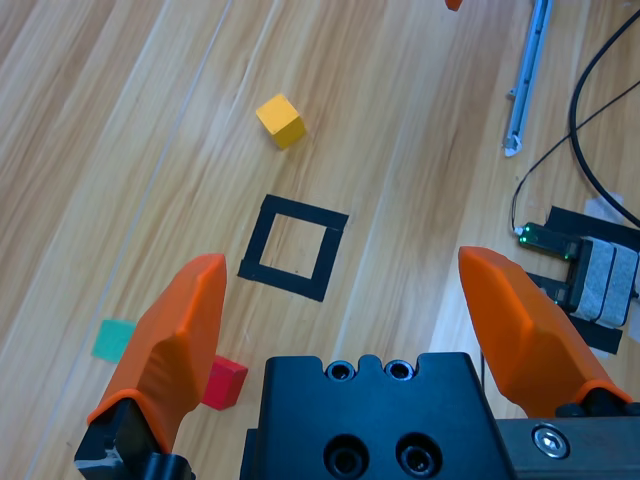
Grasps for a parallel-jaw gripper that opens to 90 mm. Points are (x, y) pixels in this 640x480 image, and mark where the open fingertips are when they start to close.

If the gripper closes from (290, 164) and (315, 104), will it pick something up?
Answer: No

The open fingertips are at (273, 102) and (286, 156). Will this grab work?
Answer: Yes

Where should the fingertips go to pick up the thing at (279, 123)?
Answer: [[263, 142], [302, 112]]

